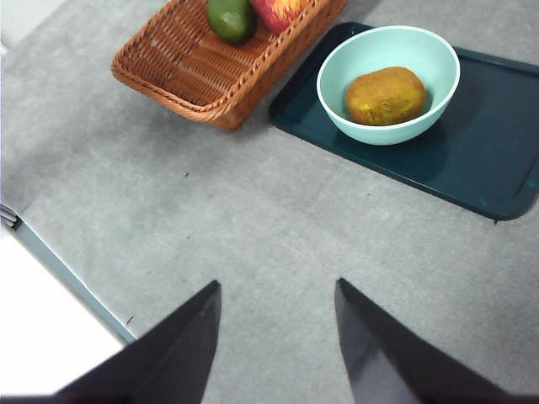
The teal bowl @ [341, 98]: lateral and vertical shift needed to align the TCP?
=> Right 6.4 cm, up 3.1 cm
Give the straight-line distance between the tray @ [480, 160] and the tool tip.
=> 28.2 cm
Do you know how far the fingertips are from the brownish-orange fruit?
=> 26.6 cm
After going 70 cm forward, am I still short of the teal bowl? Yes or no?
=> No
